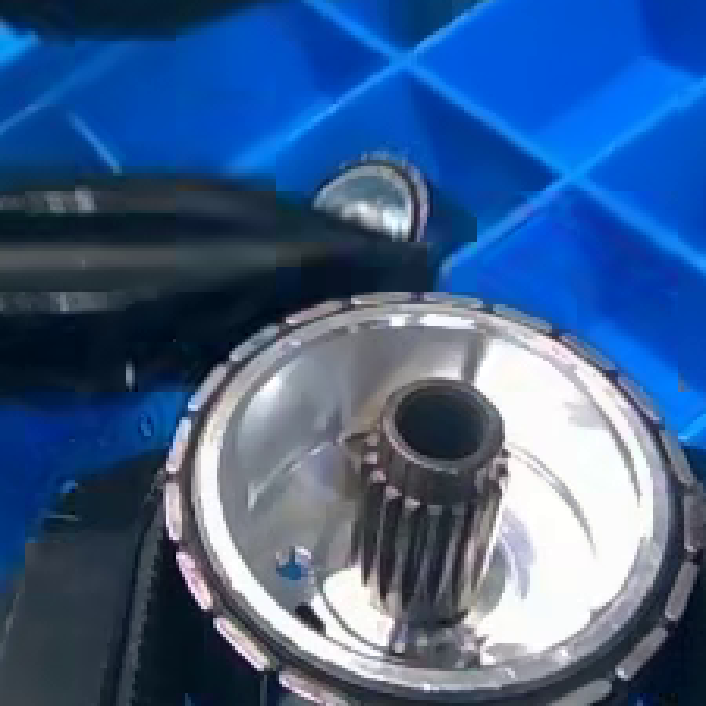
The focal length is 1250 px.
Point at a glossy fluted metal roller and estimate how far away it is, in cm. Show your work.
Location: (425, 500)
Endpoints: (180, 571), (691, 571)
Size in the image = 691 - 180 = 511 px
Physical size ≈ 3.4 cm
Distance from the camera = focal length × physical size / size in the image = 1250 × 3.4 / 511 = 8.3 cm
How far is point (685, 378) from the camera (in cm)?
19.8
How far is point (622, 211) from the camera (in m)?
0.191
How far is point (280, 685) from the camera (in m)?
0.076
